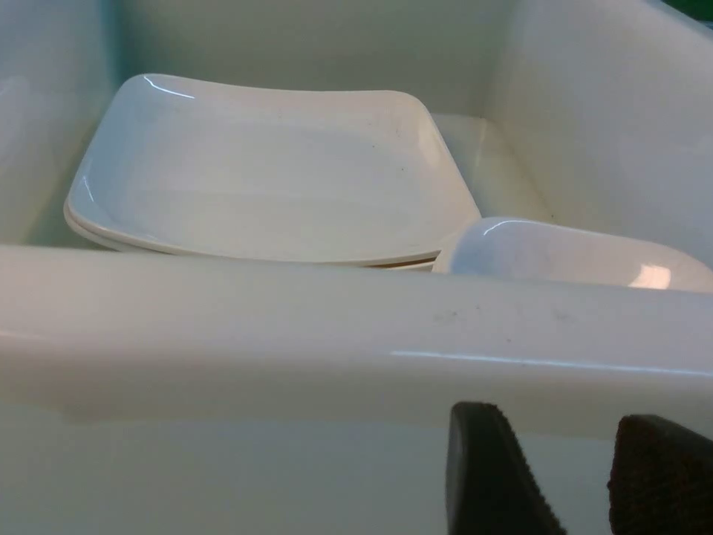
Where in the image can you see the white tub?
(209, 335)

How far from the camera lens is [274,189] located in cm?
41.1

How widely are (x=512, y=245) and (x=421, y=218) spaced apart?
0.307ft

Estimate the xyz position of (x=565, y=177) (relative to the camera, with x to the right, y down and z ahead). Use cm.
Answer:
(13.5, -5.9, 44.6)

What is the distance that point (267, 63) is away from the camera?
21.40 inches

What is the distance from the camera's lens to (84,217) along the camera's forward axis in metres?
0.33

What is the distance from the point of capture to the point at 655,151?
360 millimetres

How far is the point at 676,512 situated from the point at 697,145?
27.6 cm

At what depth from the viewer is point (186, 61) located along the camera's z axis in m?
0.53

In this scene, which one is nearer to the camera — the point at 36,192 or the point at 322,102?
the point at 36,192

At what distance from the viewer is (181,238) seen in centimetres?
35.5

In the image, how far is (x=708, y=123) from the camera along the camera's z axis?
0.32 metres

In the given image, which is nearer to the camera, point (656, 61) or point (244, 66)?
point (656, 61)

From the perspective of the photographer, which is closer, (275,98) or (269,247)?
(269,247)

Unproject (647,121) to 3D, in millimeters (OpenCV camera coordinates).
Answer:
(154, -77, 369)

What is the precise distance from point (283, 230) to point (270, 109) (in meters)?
0.14

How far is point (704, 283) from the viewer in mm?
296

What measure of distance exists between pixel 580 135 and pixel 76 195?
11.97 inches
